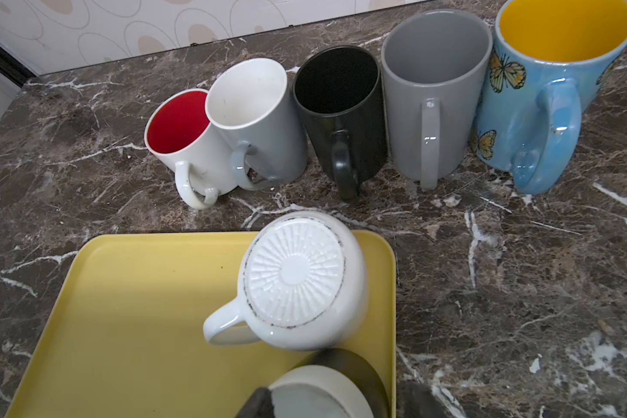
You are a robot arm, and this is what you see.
Cutting a strip off one side of this photo to lose the plain grey mug at (432, 113) but keep the pale grey mug at (272, 131), which side should I cut, right or left?
right

If a visual-servo error is the plain grey mug at (432, 113)'s pixel position minus the pale grey mug at (272, 131)'s, does the x part of that error point right or left?
right

A hand reaching in from which edge of the photo is more likely to knock the blue butterfly mug at (549, 113), left or right?
right

If I draw an arrow from the blue butterfly mug at (549, 113) to the gripper, does it point right or left?
left

